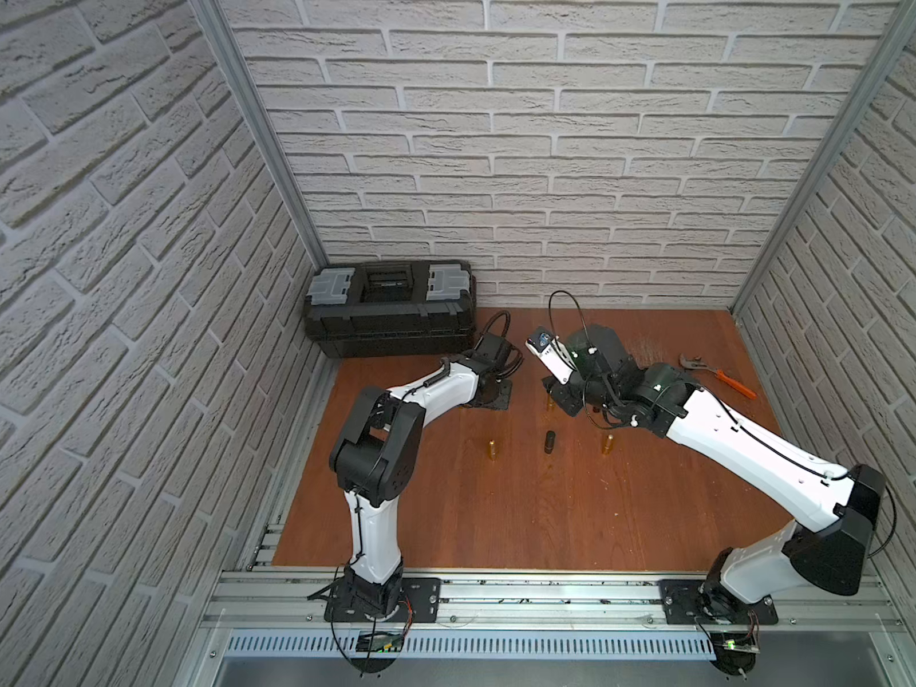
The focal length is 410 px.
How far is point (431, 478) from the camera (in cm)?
90.2
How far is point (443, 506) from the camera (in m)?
0.867
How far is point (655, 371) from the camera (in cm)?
54.0
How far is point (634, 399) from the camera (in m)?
0.517
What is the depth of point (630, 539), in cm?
82.9
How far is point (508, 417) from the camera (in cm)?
100.1
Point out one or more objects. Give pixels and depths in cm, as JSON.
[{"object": "black plastic toolbox", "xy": [395, 307], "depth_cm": 98.2}]
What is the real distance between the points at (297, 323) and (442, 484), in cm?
54.5
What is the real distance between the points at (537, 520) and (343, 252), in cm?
84.7
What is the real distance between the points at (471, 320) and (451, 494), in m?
0.408
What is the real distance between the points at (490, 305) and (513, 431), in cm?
43.8
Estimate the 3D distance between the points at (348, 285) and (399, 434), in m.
0.636
